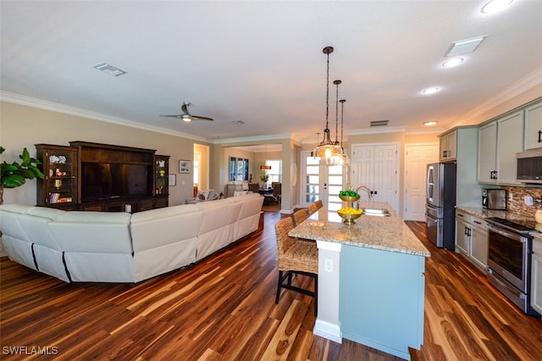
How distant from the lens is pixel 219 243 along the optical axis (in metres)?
3.77

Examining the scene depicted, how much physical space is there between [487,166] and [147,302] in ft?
17.1

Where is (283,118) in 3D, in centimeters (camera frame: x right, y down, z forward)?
(30, -153, 529)

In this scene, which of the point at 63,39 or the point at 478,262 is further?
the point at 478,262

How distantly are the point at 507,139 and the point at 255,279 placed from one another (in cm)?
399

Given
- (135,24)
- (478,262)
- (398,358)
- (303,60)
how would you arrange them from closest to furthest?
1. (398,358)
2. (135,24)
3. (303,60)
4. (478,262)

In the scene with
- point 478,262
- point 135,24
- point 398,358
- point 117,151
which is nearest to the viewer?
point 398,358

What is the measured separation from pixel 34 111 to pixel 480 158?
321 inches

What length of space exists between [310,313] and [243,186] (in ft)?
24.7

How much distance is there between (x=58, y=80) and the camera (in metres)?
3.21

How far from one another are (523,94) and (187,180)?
801 cm

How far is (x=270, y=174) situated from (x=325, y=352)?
1087 centimetres

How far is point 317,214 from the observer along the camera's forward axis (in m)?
2.96

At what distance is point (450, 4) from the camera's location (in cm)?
172

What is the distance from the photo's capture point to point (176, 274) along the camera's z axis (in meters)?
3.06

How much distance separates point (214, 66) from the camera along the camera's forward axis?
2.76m

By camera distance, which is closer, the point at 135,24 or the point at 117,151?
the point at 135,24

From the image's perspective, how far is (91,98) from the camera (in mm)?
4008

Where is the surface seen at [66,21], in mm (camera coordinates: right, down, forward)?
(-1890, -1467, 1986)

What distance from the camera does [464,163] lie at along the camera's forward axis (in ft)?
12.6

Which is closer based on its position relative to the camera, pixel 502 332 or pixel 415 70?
pixel 502 332

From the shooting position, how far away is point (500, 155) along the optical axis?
3148mm

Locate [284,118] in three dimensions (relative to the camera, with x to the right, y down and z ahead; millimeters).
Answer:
(323, -1530, 5285)
